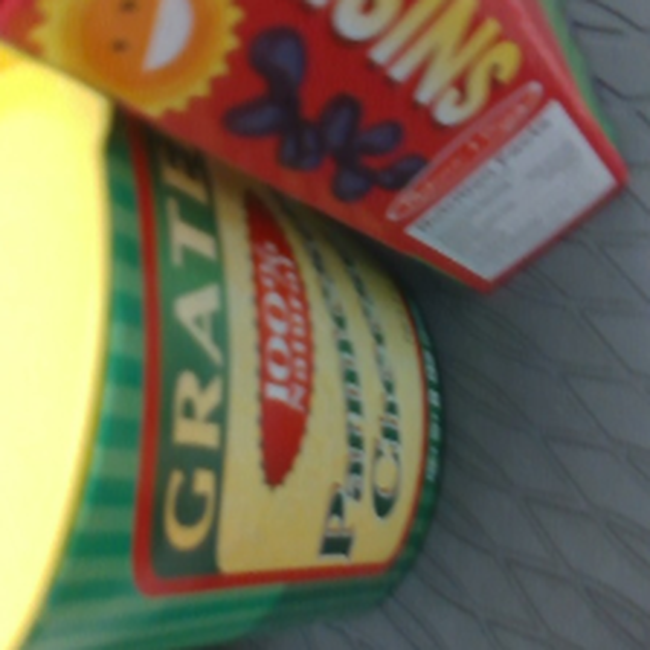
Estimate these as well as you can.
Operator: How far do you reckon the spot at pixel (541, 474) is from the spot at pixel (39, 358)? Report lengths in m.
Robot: roughly 0.103 metres
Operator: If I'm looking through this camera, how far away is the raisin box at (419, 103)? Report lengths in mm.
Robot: It's about 100 millimetres away.
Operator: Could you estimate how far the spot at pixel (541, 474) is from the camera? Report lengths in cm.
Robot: It's about 15.2 centimetres away.
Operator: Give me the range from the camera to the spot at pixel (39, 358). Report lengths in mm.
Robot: Its depth is about 92 millimetres.
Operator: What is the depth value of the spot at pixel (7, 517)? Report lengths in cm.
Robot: The spot at pixel (7, 517) sits about 9.2 centimetres away.
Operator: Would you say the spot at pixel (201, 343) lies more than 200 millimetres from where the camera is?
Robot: No.
